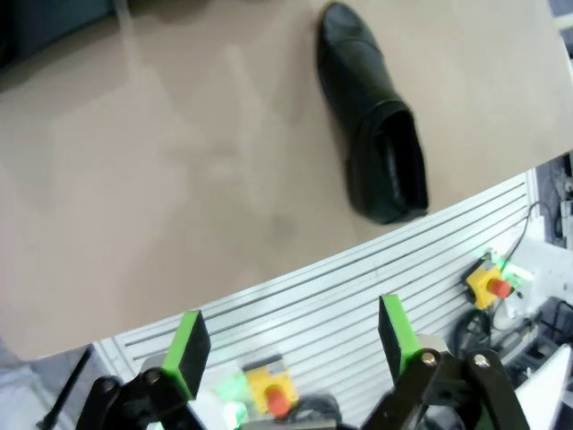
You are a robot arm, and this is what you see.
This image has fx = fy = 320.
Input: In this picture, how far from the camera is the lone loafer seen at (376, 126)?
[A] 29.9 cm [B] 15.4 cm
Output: [A] 29.9 cm
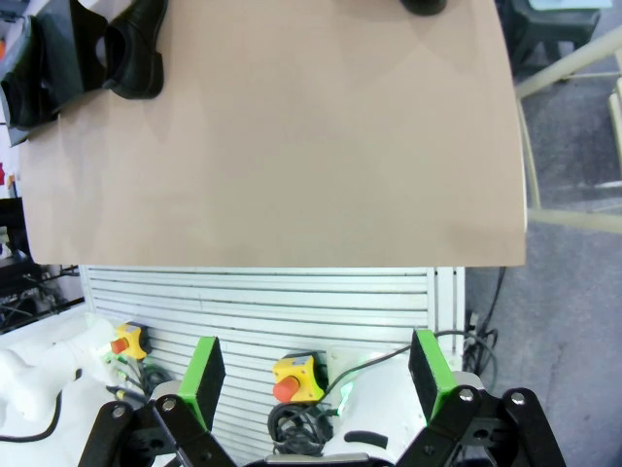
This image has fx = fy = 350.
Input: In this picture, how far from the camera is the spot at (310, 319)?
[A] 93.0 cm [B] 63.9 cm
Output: [B] 63.9 cm
